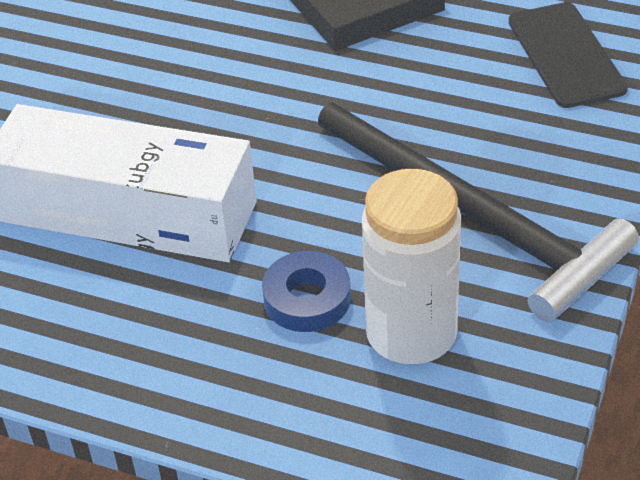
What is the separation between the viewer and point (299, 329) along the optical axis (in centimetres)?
111.1

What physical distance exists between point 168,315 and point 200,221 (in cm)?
8.0

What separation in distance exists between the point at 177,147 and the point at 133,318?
0.146 m

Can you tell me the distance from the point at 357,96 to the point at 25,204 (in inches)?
12.71

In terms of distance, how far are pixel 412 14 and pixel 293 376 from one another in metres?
0.446

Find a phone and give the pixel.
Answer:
(567, 55)

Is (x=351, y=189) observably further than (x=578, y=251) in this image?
Yes

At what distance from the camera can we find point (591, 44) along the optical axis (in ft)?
4.360

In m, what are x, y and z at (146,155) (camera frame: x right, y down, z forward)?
(-0.142, -0.069, 1.157)

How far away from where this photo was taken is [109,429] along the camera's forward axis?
3.465 ft

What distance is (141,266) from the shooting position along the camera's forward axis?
3.839ft

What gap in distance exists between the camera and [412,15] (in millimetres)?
1371

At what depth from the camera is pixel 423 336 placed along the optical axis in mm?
1055

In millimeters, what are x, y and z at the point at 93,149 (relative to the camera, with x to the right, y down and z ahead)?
(-187, -75, 1165)

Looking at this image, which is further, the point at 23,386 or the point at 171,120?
the point at 171,120

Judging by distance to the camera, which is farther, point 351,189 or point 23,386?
point 351,189

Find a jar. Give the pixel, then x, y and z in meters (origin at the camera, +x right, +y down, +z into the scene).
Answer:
(411,265), at (0.065, 0.018, 0.997)

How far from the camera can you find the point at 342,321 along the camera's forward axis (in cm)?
111.8

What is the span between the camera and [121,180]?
1.138 m
